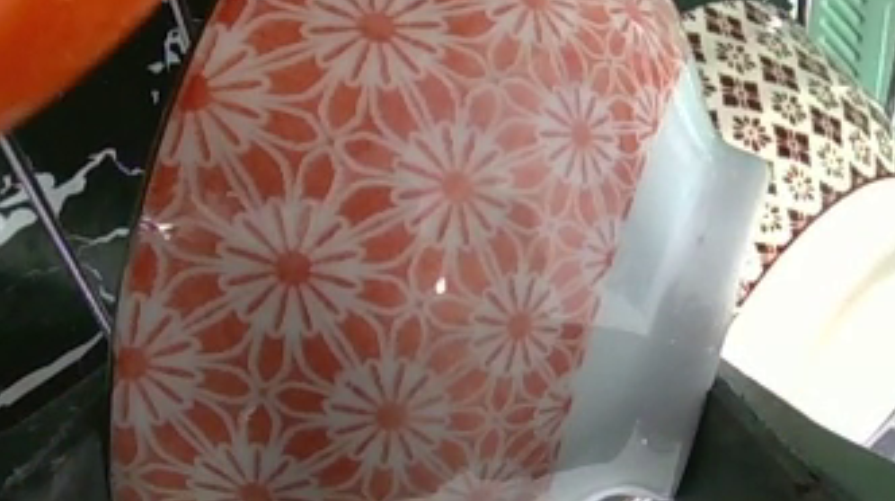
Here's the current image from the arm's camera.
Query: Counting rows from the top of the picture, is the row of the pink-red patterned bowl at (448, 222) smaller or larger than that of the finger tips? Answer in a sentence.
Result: The row number is smaller for the pink-red patterned bowl at (448, 222).
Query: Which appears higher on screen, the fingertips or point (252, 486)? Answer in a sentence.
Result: In the photo, the fingertips appear higher than point (252, 486).
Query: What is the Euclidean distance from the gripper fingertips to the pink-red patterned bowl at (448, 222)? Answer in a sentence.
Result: The pink-red patterned bowl at (448, 222) lies roughly 5.1cm from the fingertips.
